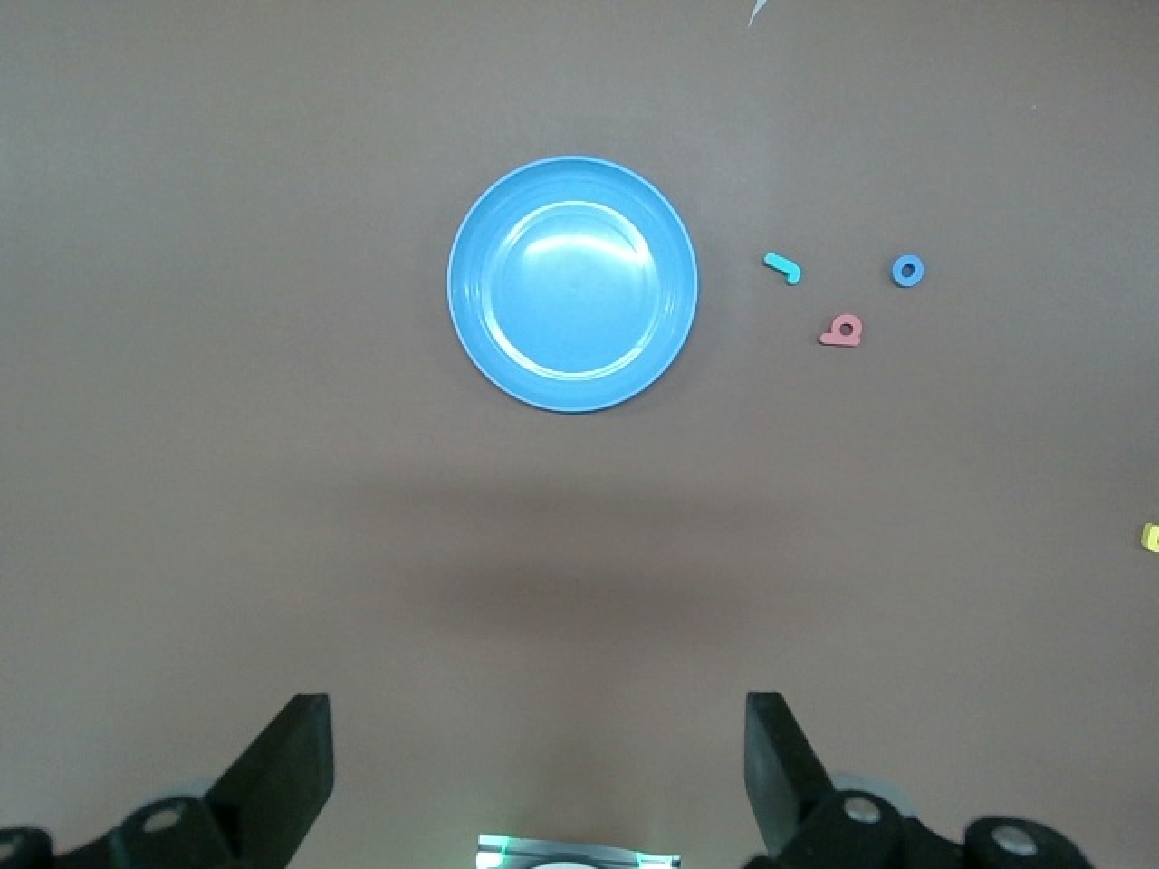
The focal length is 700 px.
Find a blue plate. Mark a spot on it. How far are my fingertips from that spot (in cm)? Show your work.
Where the fingertips would meet: at (541, 707), depth ≈ 16.4 cm
Blue plate: at (573, 261), depth ≈ 56.6 cm
Forward = object depth - fingertip depth = 56.6 - 16.4 = 40.2 cm
Right of the fingertips ≈ 0.1 cm
Down from the fingertips ≈ -20.8 cm
Distance = √(forward² + right² + down²) = √(40.2² + 0.1² + (-20.8)²) = 45.3 cm
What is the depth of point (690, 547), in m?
0.612
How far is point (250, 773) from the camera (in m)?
0.116
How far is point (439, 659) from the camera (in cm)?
63.3
